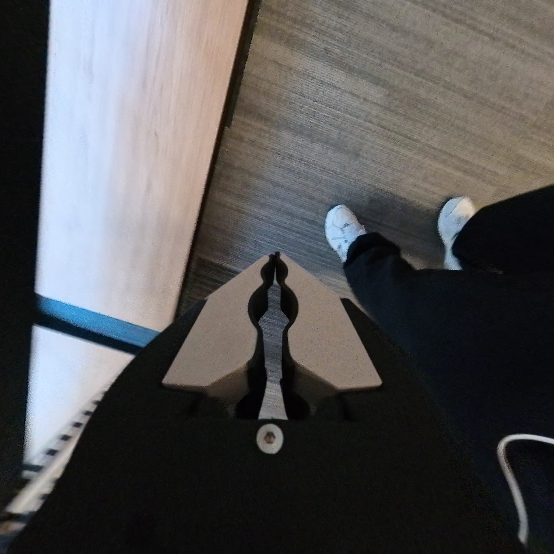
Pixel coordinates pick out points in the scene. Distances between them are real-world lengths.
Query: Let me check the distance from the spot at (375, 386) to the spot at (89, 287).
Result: around 41.2 inches
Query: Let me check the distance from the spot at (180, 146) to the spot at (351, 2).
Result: around 25.0 inches
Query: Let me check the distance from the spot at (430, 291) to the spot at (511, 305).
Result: around 3.8 inches
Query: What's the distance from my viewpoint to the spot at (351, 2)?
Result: around 25.9 inches
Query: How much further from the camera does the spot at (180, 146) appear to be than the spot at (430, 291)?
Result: around 15.5 inches
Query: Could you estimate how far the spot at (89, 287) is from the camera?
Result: around 33.1 inches
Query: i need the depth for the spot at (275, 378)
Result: around 41.6 inches
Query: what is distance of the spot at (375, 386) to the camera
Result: around 2.5 inches
